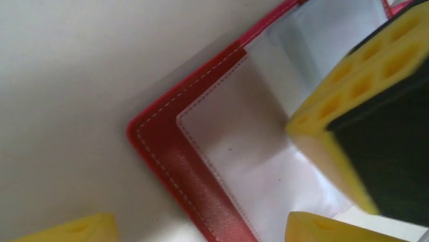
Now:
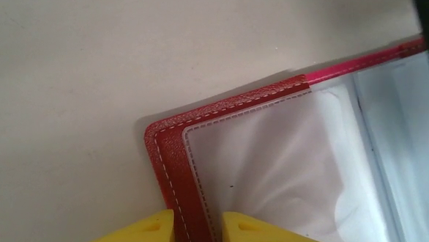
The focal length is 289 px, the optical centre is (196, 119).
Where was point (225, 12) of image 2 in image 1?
out of view
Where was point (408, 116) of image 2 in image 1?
[330, 60]
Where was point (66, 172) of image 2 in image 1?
[74, 115]
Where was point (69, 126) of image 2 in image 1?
[72, 71]
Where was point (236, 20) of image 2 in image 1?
out of view
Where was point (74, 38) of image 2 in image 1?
out of view
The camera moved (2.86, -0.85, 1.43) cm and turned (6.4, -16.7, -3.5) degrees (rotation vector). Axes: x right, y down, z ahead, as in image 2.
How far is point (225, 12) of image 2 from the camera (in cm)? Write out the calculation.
In image 1: out of view, so can't triangulate
Depth by eye ≈ 9.9 cm
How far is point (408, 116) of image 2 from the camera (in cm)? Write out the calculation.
In image 1: (330, 60)
Lens distortion: small
Without the rotation = (330, 60) rotated by (-6.4, 16.7, 3.5) degrees = (452, 97)
Shift in x = 452 − 408 = 44 px
Pixels from centre = 452 − 196 = 256 px
Depth = (focal length × move right − pixels from centre × move ahead) ÷ shift = (289 × 2.86 − 256 × 1.43) ÷ 44 = (826.54 − 366.08) ÷ 44 = 460.46 ÷ 44 = 10.5 cm
